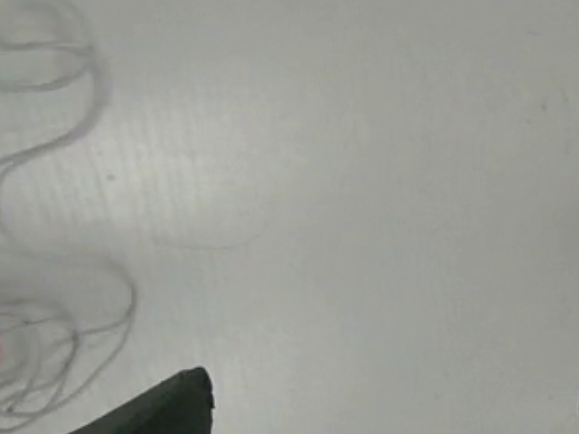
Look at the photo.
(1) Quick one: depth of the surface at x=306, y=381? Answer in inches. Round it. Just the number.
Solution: 12
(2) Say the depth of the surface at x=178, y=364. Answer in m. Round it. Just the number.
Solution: 0.29
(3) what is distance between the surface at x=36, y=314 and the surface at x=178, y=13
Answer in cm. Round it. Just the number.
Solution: 12
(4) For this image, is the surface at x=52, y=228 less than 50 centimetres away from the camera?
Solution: Yep.
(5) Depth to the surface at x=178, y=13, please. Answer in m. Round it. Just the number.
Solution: 0.28
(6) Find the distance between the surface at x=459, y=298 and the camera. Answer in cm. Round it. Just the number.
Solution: 35
